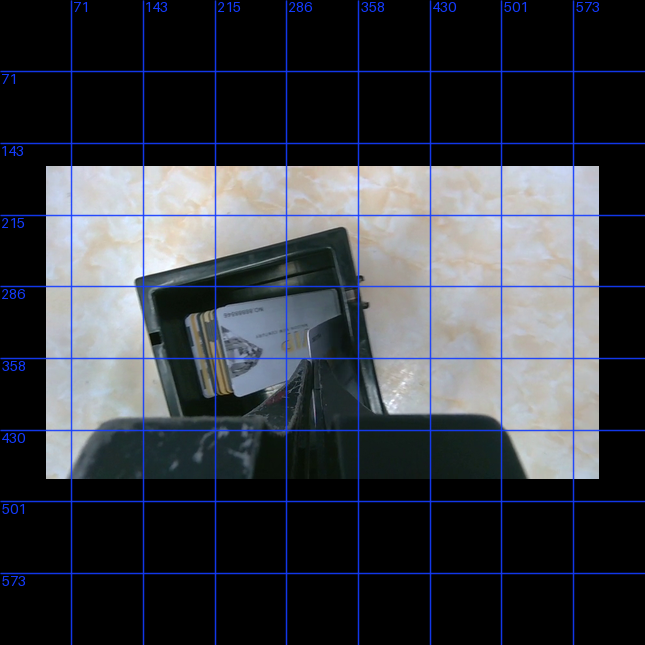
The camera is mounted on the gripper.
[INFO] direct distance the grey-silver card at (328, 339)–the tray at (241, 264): 2.4 inches
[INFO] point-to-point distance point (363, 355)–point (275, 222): 5.3 inches
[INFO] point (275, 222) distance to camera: 8.7 inches
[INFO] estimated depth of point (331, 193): 8.5 inches
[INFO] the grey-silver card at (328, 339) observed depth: 6.2 inches
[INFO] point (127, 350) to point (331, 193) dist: 8.5 inches
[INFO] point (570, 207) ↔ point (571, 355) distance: 4.4 inches
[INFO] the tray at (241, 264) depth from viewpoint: 5.9 inches
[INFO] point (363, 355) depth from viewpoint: 5.9 inches
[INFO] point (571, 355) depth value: 8.5 inches
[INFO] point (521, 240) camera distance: 8.3 inches
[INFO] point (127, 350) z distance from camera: 9.6 inches
